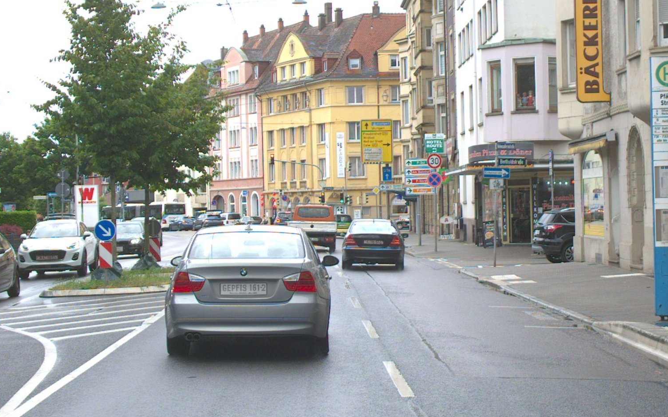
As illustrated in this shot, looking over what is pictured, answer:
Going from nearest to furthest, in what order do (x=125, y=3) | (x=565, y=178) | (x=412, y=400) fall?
(x=412, y=400) < (x=125, y=3) < (x=565, y=178)

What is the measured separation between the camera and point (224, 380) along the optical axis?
45.7ft

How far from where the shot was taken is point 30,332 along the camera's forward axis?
21.0 m

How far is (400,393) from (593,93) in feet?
80.9

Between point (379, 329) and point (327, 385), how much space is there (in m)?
6.27

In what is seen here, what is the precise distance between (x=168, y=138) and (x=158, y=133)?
396 millimetres

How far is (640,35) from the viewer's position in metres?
31.7

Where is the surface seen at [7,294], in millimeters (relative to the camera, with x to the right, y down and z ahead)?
(-6239, 1632, 28865)

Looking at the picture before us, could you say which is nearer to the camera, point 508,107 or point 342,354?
point 342,354

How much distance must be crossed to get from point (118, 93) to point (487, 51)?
3940 cm

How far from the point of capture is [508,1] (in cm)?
5936

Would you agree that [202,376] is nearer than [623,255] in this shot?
Yes

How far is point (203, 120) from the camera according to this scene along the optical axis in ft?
121

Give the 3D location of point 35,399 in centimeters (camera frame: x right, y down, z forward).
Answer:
(-251, 160, 1270)

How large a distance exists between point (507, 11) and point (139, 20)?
30.6 meters

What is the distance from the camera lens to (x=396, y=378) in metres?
14.2

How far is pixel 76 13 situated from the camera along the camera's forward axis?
31.2 m

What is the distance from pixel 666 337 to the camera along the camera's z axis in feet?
58.3

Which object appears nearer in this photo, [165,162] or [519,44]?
[165,162]

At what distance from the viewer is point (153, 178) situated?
35989mm

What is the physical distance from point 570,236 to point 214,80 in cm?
1351

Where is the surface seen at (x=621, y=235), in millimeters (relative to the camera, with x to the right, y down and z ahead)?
(7063, 663, 37278)

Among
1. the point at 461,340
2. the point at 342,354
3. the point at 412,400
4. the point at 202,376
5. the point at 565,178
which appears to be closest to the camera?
the point at 412,400
